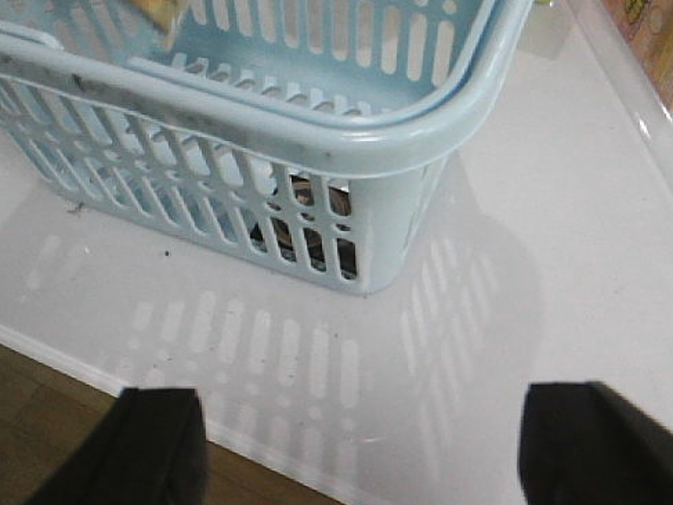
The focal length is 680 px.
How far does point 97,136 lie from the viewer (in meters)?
0.368

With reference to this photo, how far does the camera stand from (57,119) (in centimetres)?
36.5

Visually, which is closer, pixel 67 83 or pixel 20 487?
pixel 67 83

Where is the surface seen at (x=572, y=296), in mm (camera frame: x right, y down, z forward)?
(147, 28, 422)

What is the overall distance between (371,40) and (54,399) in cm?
100.0

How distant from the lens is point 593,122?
19.57 inches

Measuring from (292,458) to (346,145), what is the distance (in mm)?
198

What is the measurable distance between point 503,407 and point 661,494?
1.038 feet

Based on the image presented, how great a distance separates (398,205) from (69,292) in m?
0.230

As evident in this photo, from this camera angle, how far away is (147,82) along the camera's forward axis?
0.270m

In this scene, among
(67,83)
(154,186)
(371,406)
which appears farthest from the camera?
(154,186)

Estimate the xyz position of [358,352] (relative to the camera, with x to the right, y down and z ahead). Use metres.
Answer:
(0.013, 0.060, 0.408)

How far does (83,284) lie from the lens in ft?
1.440

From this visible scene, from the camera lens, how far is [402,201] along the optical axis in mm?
329

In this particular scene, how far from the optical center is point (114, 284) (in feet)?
1.437

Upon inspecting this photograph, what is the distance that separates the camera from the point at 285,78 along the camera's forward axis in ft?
1.708

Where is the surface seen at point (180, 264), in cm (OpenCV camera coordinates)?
(-10.1, 0.8, 44.5)

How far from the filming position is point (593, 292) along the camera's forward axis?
423mm

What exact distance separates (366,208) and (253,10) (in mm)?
240

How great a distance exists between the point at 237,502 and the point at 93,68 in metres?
0.947

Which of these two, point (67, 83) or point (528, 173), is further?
point (528, 173)

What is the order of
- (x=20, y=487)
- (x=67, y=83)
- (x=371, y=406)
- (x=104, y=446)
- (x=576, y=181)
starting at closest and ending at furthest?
(x=104, y=446), (x=67, y=83), (x=371, y=406), (x=576, y=181), (x=20, y=487)

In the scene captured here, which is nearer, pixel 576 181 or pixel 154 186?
pixel 154 186
